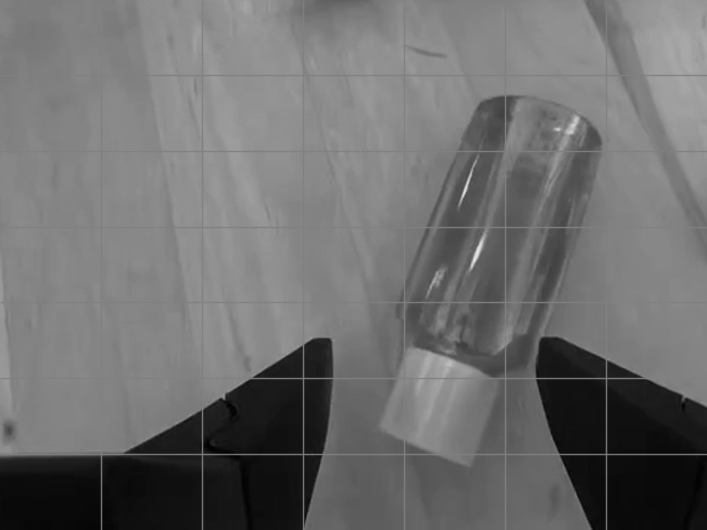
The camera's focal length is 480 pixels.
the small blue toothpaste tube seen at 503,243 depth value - 11.2 centimetres
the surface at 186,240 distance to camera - 13.8 centimetres
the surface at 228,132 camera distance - 14.7 centimetres
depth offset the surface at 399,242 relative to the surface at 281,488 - 6.0 centimetres
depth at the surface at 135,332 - 13.1 centimetres
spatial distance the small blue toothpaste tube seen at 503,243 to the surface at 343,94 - 7.1 centimetres
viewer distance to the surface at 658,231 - 13.1 centimetres
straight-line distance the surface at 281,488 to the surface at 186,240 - 8.4 centimetres
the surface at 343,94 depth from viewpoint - 14.9 centimetres
